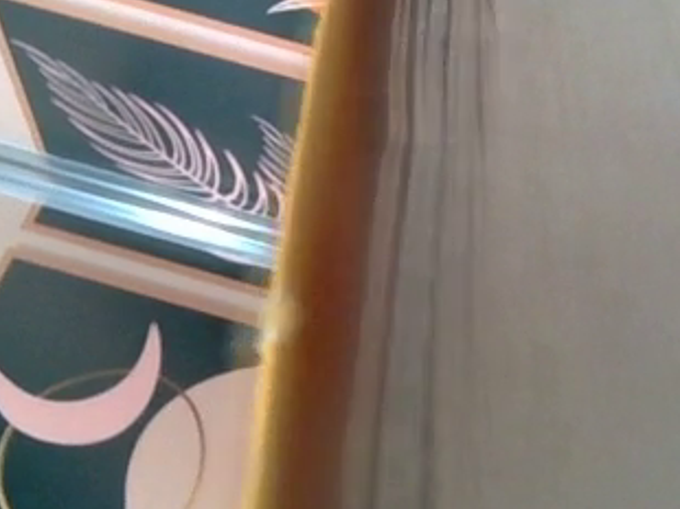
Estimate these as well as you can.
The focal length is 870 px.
Question: What's the distance from my viewpoint to the spot at pixel (222, 167)?
Answer: About 86.3 cm

Question: What's the camera's distance to the spot at pixel (185, 253)?
Answer: About 93.1 cm

Question: depth of the spot at pixel (132, 222)
Answer: About 93.0 cm

Question: What distance is the spot at pixel (262, 53) from the camera at?
Answer: About 71.8 cm

Question: Need depth of the spot at pixel (246, 279) from the camera.
Answer: About 92.1 cm

Question: what depth is the spot at pixel (14, 42) at
Answer: About 79.7 cm

